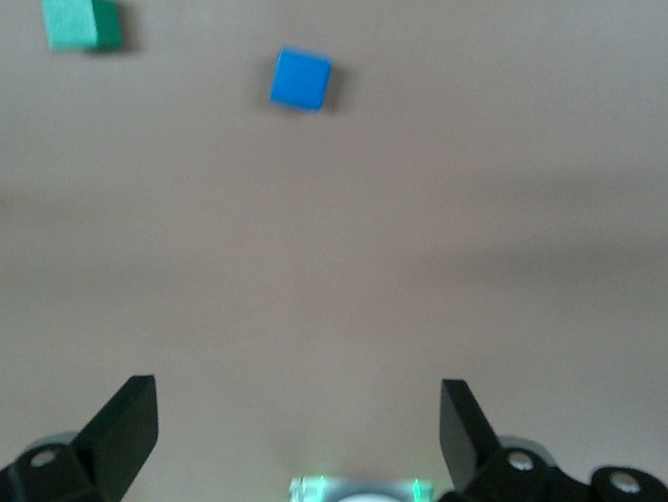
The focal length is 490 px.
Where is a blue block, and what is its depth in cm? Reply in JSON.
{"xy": [303, 71], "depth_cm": 43.6}
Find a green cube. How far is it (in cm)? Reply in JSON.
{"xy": [80, 19], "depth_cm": 45.6}
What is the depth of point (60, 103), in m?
0.525
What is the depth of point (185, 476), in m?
0.659
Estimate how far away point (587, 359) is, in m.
0.580
